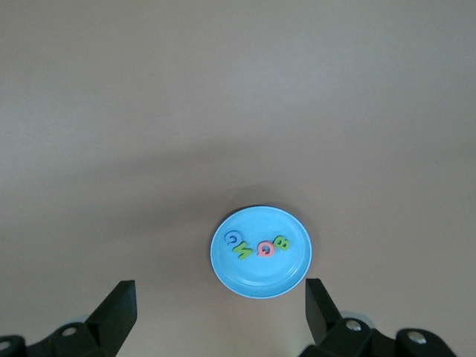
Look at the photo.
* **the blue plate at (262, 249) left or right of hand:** right
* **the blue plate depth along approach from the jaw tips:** 401 millimeters
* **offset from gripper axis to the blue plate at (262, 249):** right 60 millimeters, down 128 millimeters
